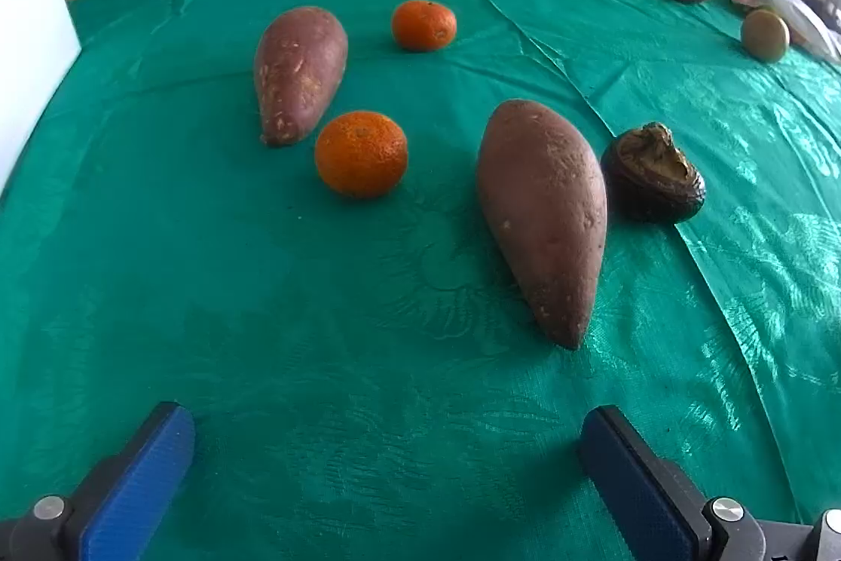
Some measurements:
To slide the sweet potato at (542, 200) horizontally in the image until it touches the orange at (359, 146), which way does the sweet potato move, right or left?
left

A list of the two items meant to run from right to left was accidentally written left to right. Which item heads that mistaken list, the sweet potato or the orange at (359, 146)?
the orange

